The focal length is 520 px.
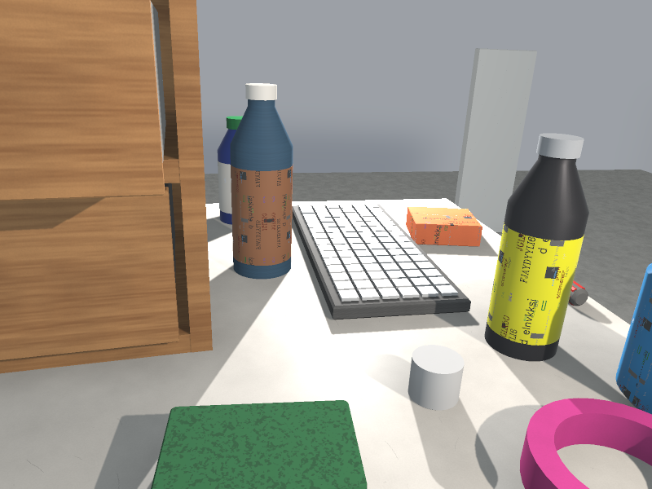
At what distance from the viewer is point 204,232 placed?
1.228 ft

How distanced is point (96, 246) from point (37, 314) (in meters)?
0.06

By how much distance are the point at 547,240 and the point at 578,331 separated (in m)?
0.13

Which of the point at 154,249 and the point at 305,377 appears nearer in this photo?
the point at 154,249

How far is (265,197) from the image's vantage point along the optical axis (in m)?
0.50

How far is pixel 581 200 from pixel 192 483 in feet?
1.03

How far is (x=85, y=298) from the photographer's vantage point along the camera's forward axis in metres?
0.36

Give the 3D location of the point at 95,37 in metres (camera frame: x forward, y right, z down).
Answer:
(0.233, -0.103, -0.093)

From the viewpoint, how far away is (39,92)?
23.5 centimetres

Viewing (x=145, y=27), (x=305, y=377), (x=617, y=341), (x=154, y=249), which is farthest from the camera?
(x=617, y=341)

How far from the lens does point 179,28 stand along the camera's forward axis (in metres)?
0.32

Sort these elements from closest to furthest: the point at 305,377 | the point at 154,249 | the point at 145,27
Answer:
the point at 145,27, the point at 154,249, the point at 305,377

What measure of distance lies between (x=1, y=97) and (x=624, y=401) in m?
0.42

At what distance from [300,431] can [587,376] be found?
0.789 feet

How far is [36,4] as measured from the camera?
0.732ft

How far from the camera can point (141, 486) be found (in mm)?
284

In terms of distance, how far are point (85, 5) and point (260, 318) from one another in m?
0.29

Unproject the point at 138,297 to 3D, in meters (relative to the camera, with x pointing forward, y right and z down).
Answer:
(0.366, -0.132, 0.037)

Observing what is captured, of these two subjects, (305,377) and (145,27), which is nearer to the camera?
(145,27)

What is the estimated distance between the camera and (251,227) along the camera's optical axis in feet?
1.69

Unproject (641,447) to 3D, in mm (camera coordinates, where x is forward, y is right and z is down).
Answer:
(316, 192, 123)

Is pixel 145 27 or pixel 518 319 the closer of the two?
pixel 145 27

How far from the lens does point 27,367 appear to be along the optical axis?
37.6 cm
